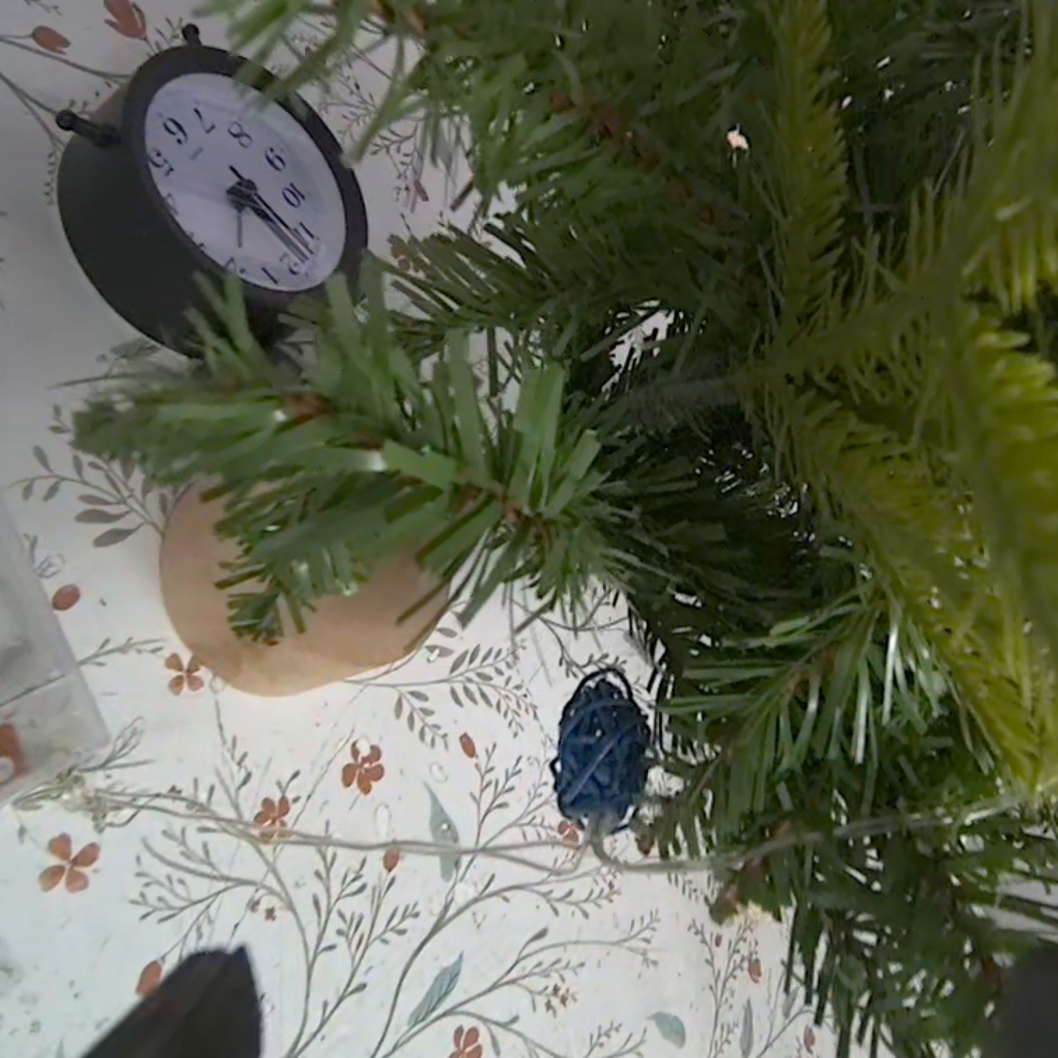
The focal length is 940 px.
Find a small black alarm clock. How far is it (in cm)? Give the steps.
Location: (202, 175)
Edge pixels: (87, 278), (324, 123)
Span in the image = √((324 - 87)² + (278 - 123)²) = 283 px
True span ≈ 9.0 cm
Depth = focal length · true span / span in the image = 940 · 9.0 / 283 = 29.9 cm
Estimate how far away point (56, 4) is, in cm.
30.2
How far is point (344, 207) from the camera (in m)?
0.322
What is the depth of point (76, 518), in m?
0.264
